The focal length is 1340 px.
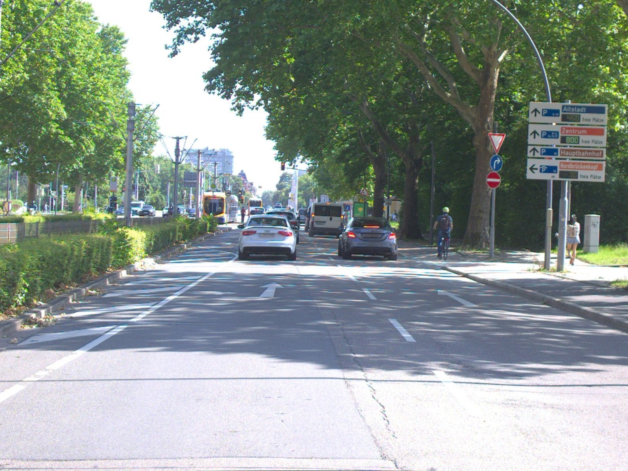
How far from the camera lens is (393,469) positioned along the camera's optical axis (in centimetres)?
850

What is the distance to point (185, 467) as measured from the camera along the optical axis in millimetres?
8476

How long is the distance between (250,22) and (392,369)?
39.3 metres

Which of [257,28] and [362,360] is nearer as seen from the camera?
[362,360]

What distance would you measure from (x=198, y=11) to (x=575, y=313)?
31520 mm

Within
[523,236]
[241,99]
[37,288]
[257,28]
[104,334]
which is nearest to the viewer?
[104,334]

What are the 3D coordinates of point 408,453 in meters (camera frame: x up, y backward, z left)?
(-1.47, -9.15, -0.64)

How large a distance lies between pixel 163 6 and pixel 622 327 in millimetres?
34861

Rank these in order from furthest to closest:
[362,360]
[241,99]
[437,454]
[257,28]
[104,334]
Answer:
[241,99] > [257,28] > [104,334] > [362,360] > [437,454]

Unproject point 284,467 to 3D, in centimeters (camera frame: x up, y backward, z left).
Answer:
(-145, -844, 19)

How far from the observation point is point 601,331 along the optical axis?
21.1 meters

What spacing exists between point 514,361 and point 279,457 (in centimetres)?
727

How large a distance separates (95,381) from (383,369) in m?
3.12

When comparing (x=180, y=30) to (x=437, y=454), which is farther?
(x=180, y=30)

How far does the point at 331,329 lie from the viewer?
18.7 meters

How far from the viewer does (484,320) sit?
21994mm

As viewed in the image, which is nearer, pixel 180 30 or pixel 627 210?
pixel 180 30

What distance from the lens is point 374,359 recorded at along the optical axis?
1509 centimetres

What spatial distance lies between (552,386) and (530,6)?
112 ft

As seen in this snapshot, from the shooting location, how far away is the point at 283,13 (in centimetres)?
4928

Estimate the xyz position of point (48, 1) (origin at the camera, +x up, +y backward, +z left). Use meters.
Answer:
(13.47, -77.74, 15.36)

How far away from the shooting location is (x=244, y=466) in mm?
8484

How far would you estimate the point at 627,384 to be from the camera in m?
13.9
